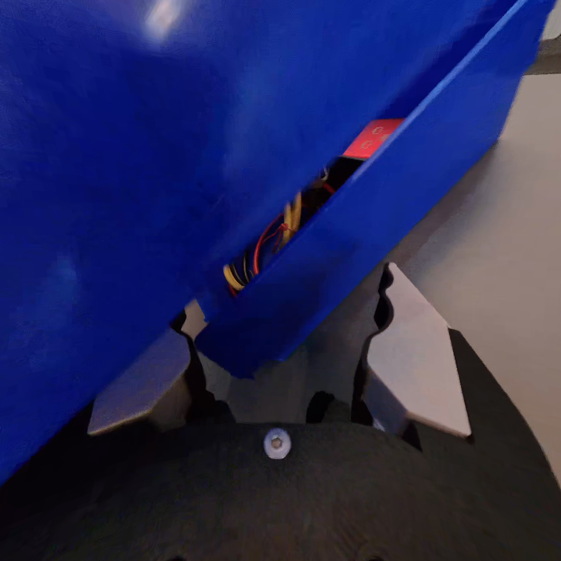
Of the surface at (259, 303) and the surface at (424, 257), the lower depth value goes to the surface at (259, 303).
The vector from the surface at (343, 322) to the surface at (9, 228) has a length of 7.3 in.
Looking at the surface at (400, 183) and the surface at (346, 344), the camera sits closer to the surface at (400, 183).
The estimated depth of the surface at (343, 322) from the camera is 7.5 in.
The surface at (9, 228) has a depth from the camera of 1.3 in.
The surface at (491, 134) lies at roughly 7.1 in from the camera.
